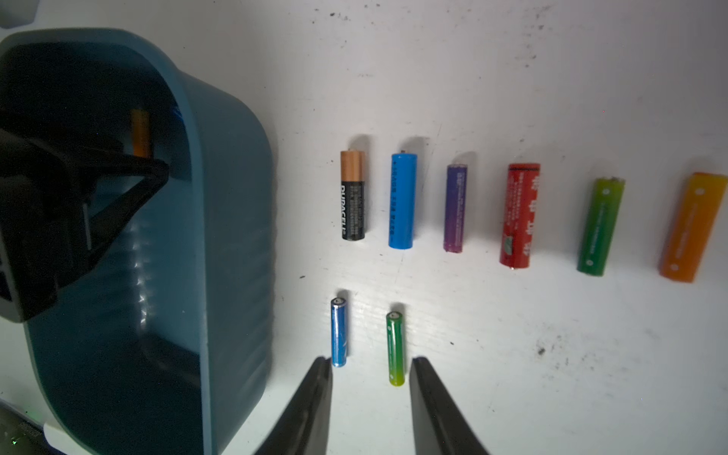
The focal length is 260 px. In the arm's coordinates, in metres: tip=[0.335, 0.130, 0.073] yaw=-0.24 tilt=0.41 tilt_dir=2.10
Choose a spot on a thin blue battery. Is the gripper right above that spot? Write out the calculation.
Thin blue battery: pixel (338, 332)
Going straight down, the gripper lands at: (397, 295)
Error right in the picture ≈ -0.037 m
Error up in the picture ≈ -0.026 m
Picture right, in the arm's axes = (cos(yaw), sin(yaw)) = (cos(-0.24), sin(-0.24)) = (0.971, -0.238)
Picture up, in the arm's axes = (-sin(yaw), cos(yaw)) = (0.238, 0.971)
Move = error right * picture right + error up * picture up = -0.037 * (0.971, -0.238) + (-0.026) * (0.238, 0.971) = (-0.042, -0.016) m
New position = tip + move = (0.335, 0.130) + (-0.042, -0.016) = (0.293, 0.114) m
Distance to move = sqrt((-0.042)^2 + (-0.016)^2) = 0.045 m
Lined up (within 0.02 m)? 0.045 >= 0.02, so no
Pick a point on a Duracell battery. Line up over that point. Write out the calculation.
Duracell battery: pixel (352, 195)
Going straight down, the gripper lands at: (397, 295)
Error right in the picture ≈ -0.026 m
Error up in the picture ≈ 0.059 m
Picture right, in the arm's axes = (cos(yaw), sin(yaw)) = (cos(-0.24), sin(-0.24)) = (0.971, -0.238)
Picture up, in the arm's axes = (-sin(yaw), cos(yaw)) = (0.238, 0.971)
Move = error right * picture right + error up * picture up = -0.026 * (0.971, -0.238) + 0.059 * (0.238, 0.971) = (-0.011, 0.063) m
New position = tip + move = (0.335, 0.130) + (-0.011, 0.063) = (0.324, 0.193) m
Distance to move = sqrt((-0.011)^2 + 0.063^2) = 0.064 m
Lined up before moving (within 0.02 m)? 0.064 >= 0.02, so no
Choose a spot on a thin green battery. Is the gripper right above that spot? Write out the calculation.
Thin green battery: pixel (396, 347)
Going straight down, the gripper lands at: (397, 295)
Error right in the picture ≈ 0.001 m
Error up in the picture ≈ -0.028 m
Picture right, in the arm's axes = (cos(yaw), sin(yaw)) = (cos(-0.24), sin(-0.24)) = (0.971, -0.238)
Picture up, in the arm's axes = (-sin(yaw), cos(yaw)) = (0.238, 0.971)
Move = error right * picture right + error up * picture up = 0.001 * (0.971, -0.238) + (-0.028) * (0.238, 0.971) = (-0.006, -0.027) m
New position = tip + move = (0.335, 0.130) + (-0.006, -0.027) = (0.329, 0.103) m
Distance to move = sqrt((-0.006)^2 + (-0.027)^2) = 0.028 m
Lined up (within 0.02 m)? 0.028 >= 0.02, so no
